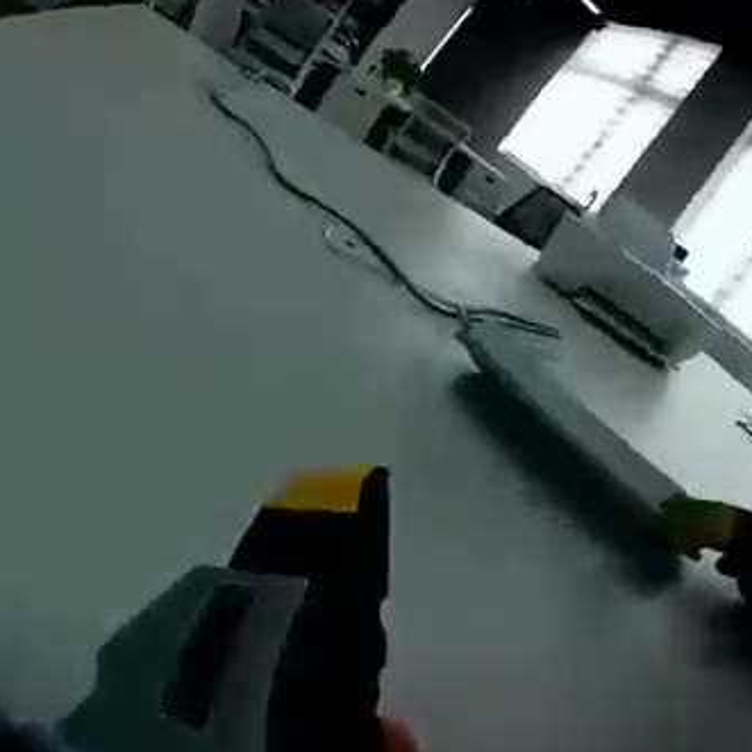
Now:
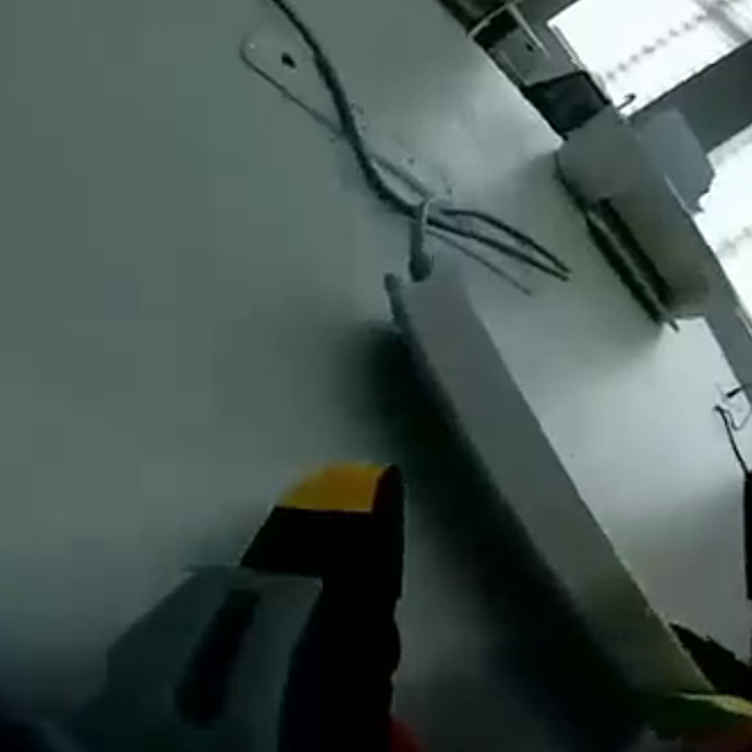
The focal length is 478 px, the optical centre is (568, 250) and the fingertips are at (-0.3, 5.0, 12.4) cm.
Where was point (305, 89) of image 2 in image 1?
[367, 259]
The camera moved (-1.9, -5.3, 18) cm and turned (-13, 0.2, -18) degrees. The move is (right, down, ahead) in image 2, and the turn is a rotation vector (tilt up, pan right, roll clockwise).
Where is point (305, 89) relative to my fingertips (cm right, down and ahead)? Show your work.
In image 1: (367, 259)
Lens distortion: too large to triangulate
Depth by eye ≈ 23.3 cm
Right of the camera ≈ -15.1 cm
Down from the camera ≈ -9.2 cm
Offset = (right, down, depth) - fingertips = (-15.1, -9.2, 23.3) - (-0.3, 5.0, 12.4) = (-14.8, -14.2, 10.9) cm
Is that point where the fingertips would close? no
